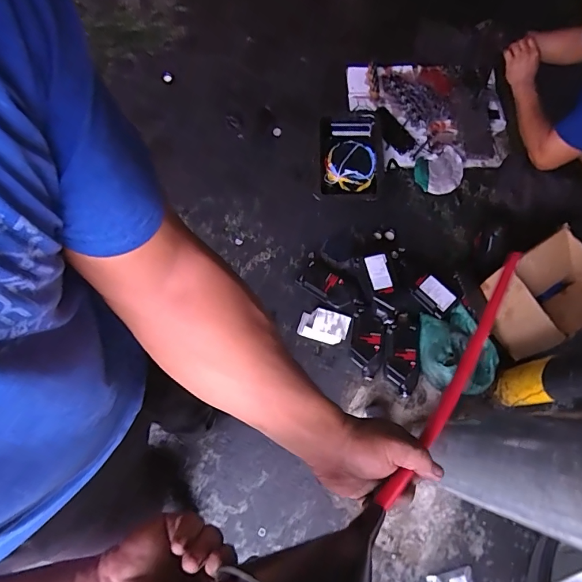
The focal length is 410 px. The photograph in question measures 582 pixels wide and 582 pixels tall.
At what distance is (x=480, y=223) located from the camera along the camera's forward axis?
139.9 centimetres

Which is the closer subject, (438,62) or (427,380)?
(427,380)

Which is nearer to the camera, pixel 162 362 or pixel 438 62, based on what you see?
pixel 162 362

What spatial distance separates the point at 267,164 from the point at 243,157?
0.097m

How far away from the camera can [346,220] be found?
1489 millimetres

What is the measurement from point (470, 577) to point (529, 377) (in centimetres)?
60.1

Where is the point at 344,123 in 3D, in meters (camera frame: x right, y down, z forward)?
(0.211, -0.648, 1.577)

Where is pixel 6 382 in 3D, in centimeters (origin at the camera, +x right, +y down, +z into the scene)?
(-15.2, 5.0, 23.2)

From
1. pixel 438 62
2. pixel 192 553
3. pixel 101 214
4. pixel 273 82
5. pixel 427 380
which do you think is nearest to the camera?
pixel 101 214

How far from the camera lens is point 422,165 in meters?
1.532

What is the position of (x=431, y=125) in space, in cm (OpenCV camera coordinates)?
(57.3, -67.2, 162.2)

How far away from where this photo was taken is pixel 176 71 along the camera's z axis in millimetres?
1707

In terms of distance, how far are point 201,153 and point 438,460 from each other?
1.337 meters

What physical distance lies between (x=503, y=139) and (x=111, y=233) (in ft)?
5.824

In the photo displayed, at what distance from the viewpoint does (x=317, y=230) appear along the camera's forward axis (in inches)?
58.76

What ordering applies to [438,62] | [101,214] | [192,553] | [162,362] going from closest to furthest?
[101,214], [192,553], [162,362], [438,62]

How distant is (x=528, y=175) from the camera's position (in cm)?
116.4

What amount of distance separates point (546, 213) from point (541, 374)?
1.786 feet

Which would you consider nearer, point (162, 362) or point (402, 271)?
point (162, 362)

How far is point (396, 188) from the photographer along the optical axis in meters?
1.510

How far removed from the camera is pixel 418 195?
152.0cm

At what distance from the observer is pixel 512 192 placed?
4.134 feet

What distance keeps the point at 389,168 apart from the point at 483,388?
840mm
